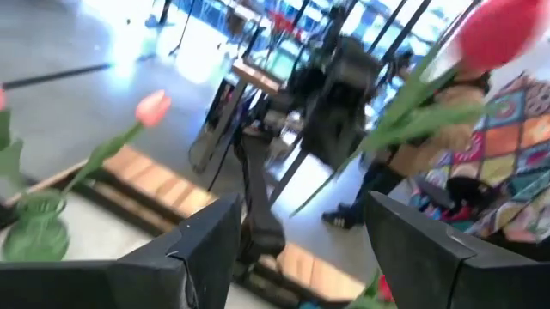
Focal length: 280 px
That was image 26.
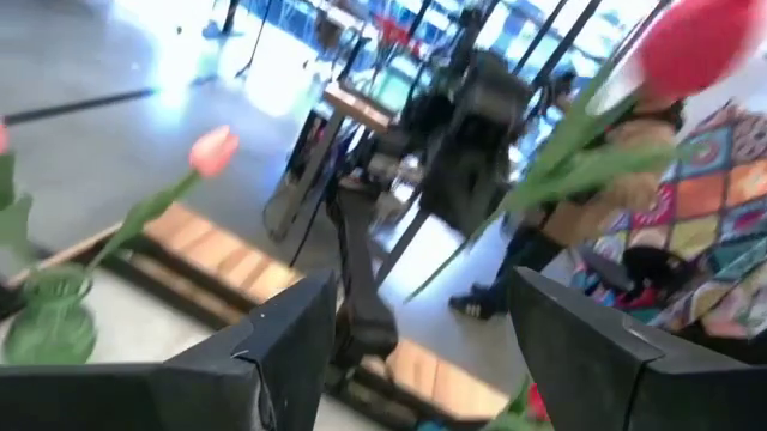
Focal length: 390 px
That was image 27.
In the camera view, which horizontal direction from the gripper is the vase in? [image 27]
left
